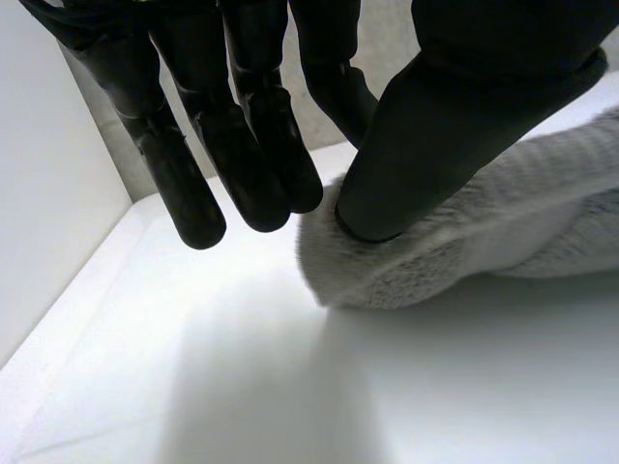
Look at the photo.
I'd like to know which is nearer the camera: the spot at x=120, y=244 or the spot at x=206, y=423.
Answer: The spot at x=206, y=423
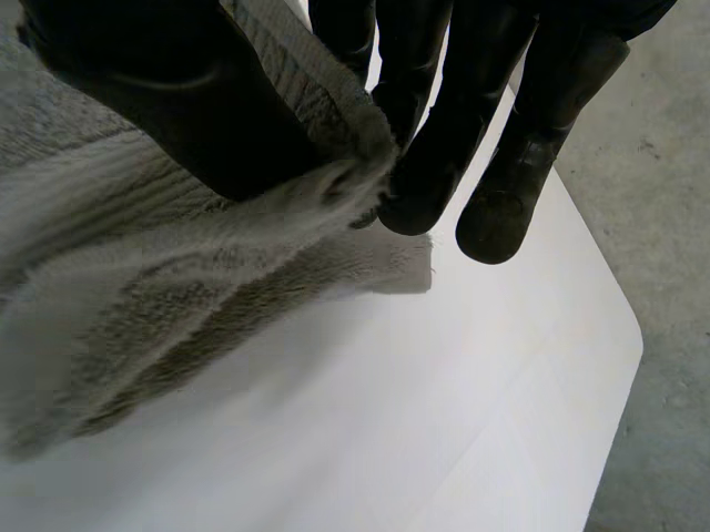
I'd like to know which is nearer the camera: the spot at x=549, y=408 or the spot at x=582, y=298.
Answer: The spot at x=549, y=408
